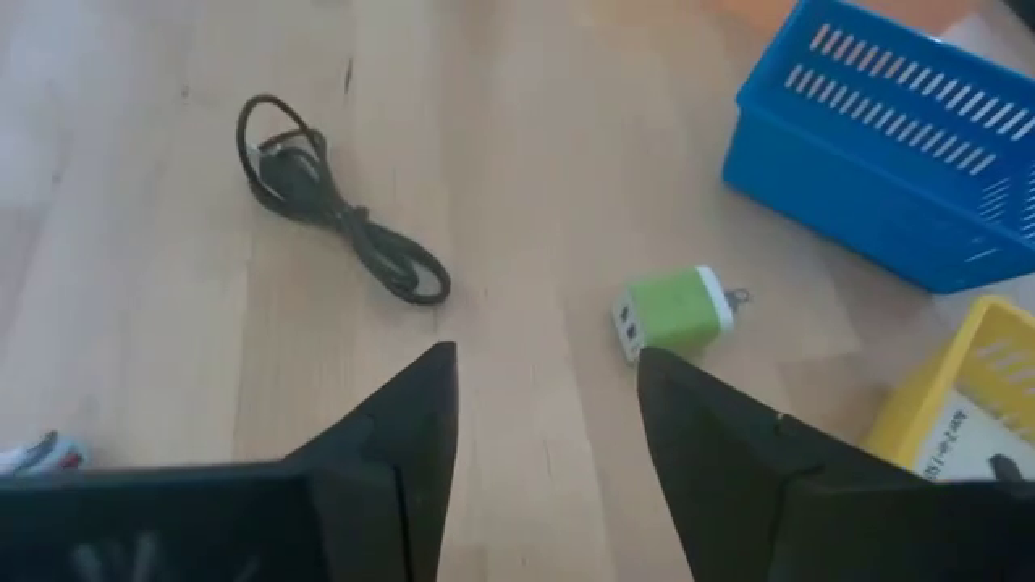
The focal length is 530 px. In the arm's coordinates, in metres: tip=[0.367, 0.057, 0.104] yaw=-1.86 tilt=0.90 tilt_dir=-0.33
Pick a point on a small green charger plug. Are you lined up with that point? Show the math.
Small green charger plug: at (673, 309)
Spot straight below the gripper: (526, 487)
Error right in the image ≈ 0.057 m
Error up in the image ≈ 0.064 m
Image right, in the arm's axes = (cos(yaw), sin(yaw)) = (cos(-1.86), sin(-1.86)) = (-0.285, -0.958)
Image up, in the arm's axes = (-sin(yaw), cos(yaw)) = (0.958, -0.285)
Move = error right × image right + error up × image up = 0.057 × (-0.285, -0.958) + 0.064 × (0.958, -0.285) = (0.045, -0.073) m
New position = tip + move = (0.367, 0.057) + (0.045, -0.073) = (0.412, -0.016) m
Distance to move = √(0.045² + (-0.073)²) = 0.086 m
Lined up (within 0.02 m)? 0.086 ≥ 0.02, so no
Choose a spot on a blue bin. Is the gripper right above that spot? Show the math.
Blue bin: at (882, 147)
Spot straight below the gripper: (526, 487)
Error right in the image ≈ 0.211 m
Error up in the image ≈ 0.192 m
Image right, in the arm's axes = (cos(yaw), sin(yaw)) = (cos(-1.86), sin(-1.86)) = (-0.285, -0.958)
Image up, in the arm's axes = (-sin(yaw), cos(yaw)) = (0.958, -0.285)
Move = error right × image right + error up × image up = 0.211 × (-0.285, -0.958) + 0.192 × (0.958, -0.285) = (0.124, -0.257) m
New position = tip + move = (0.367, 0.057) + (0.124, -0.257) = (0.491, -0.200) m
Distance to move = √(0.124² + (-0.257)²) = 0.285 m
Lined up (within 0.02 m)? 0.285 ≥ 0.02, so no
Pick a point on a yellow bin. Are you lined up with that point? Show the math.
Yellow bin: at (982, 366)
Spot straight below the gripper: (526, 487)
Error right in the image ≈ 0.180 m
Error up in the image ≈ 0.042 m
Image right, in the arm's axes = (cos(yaw), sin(yaw)) = (cos(-1.86), sin(-1.86)) = (-0.285, -0.958)
Image up, in the arm's axes = (-sin(yaw), cos(yaw)) = (0.958, -0.285)
Move = error right × image right + error up × image up = 0.180 × (-0.285, -0.958) + 0.042 × (0.958, -0.285) = (-0.011, -0.184) m
New position = tip + move = (0.367, 0.057) + (-0.011, -0.184) = (0.356, -0.127) m
Distance to move = √((-0.011)² + (-0.184)²) = 0.184 m
Lined up (within 0.02 m)? 0.184 ≥ 0.02, so no
